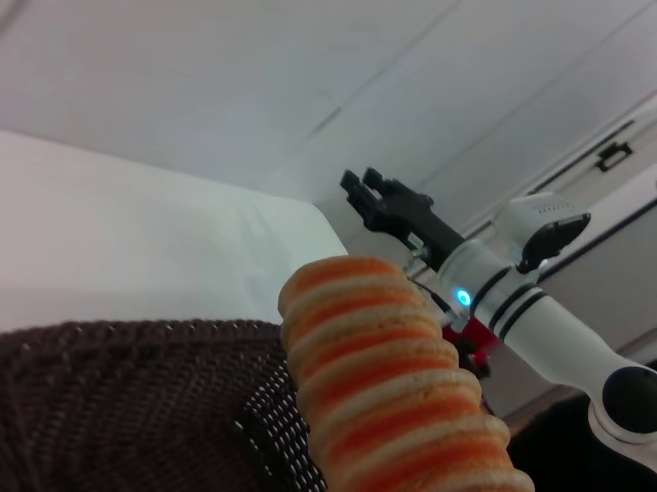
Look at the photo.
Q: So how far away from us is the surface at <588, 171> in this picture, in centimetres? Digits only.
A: 130.7
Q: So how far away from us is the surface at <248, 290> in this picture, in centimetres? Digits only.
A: 64.0
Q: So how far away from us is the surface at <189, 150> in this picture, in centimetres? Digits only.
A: 64.6
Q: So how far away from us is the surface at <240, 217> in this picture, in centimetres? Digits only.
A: 73.1
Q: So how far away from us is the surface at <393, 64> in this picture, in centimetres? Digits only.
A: 69.9
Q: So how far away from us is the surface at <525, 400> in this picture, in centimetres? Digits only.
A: 232.8
